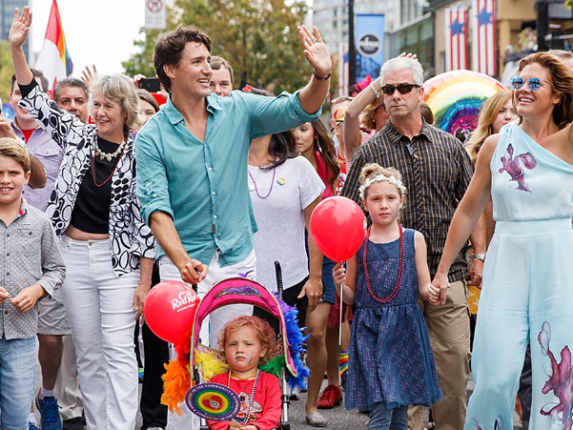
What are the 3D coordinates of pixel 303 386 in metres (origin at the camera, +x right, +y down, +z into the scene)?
(0.09, 0.93, 5.39)

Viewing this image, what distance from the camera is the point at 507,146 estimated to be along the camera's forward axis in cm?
509

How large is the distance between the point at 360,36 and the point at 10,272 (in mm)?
20219

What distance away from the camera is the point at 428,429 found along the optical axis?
24.4ft

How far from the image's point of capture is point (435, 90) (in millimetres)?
11147

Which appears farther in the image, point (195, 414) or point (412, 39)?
point (412, 39)

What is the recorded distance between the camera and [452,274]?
254 inches

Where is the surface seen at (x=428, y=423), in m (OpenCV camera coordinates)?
(1.09, 1.60, 7.60)

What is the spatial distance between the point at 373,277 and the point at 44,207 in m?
2.86

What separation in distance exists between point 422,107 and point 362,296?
1906 mm

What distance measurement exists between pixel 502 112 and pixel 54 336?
12.1 ft

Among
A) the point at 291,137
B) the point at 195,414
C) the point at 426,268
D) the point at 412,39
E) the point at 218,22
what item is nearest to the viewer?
the point at 195,414

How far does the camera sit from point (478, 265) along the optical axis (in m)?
6.90

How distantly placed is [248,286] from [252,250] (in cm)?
38

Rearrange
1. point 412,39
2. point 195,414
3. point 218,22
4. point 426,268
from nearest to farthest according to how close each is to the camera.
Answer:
point 195,414 < point 426,268 < point 218,22 < point 412,39

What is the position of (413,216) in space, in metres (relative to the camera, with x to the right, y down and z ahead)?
(0.83, 0.01, 6.48)

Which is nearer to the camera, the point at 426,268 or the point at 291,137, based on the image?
the point at 426,268

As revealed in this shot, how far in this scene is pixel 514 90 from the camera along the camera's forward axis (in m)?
5.27

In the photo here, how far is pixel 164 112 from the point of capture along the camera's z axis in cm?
541

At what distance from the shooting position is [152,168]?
523cm

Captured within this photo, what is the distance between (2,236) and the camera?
5.74 m

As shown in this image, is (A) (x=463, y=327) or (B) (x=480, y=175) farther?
(A) (x=463, y=327)

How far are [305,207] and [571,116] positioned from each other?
290cm
